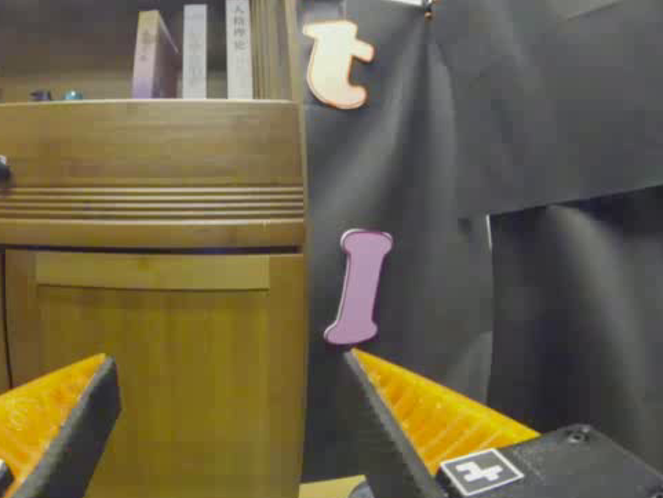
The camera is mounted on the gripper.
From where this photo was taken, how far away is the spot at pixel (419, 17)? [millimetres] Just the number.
1212
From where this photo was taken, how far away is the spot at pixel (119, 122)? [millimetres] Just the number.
351
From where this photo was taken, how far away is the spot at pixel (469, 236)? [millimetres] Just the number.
1137
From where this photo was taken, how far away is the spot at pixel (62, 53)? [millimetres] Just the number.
641
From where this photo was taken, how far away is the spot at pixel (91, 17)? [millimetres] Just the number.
659
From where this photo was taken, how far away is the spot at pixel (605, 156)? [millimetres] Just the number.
654
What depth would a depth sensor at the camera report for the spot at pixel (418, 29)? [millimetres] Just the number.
1203
